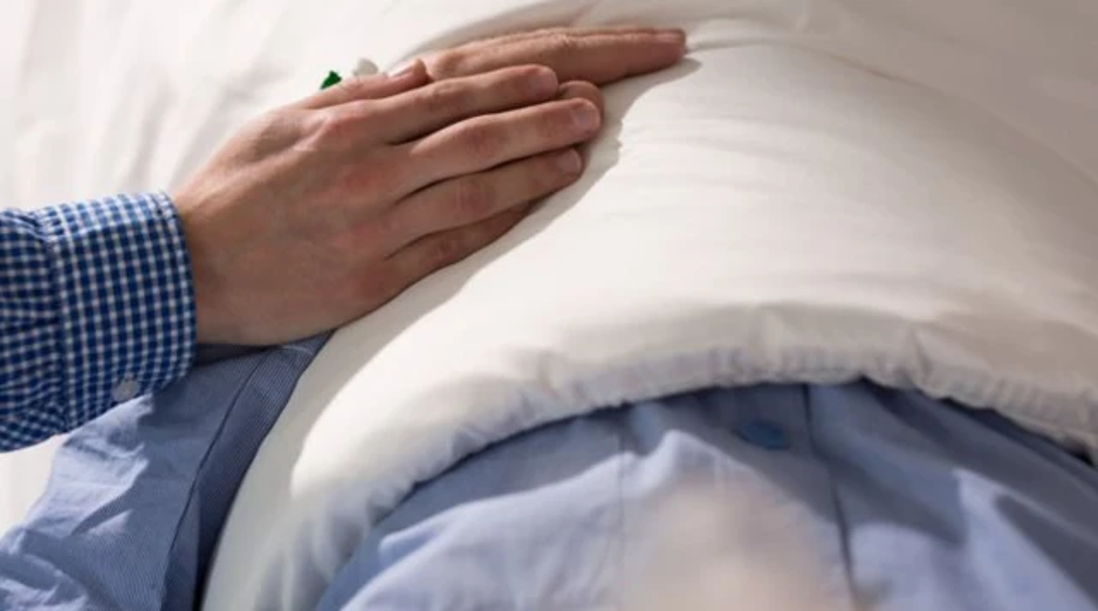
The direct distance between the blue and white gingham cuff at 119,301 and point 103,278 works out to 1.2 centimeters.
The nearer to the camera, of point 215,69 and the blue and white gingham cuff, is the blue and white gingham cuff.
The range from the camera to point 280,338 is 92.4 centimeters.
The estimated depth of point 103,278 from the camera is 91.4 centimeters.
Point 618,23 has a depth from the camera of 98.1 centimeters.
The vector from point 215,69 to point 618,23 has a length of 21.5 centimeters.
